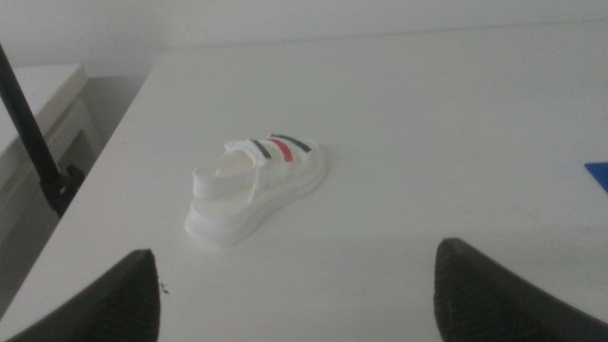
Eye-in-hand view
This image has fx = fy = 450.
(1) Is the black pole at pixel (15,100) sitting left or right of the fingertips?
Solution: left
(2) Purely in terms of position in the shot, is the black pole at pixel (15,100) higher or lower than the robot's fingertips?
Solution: higher
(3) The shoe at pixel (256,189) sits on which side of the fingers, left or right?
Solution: left
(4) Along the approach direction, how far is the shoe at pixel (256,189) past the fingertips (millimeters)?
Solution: 196 mm
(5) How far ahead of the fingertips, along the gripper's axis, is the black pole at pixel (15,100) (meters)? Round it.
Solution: 0.32 m
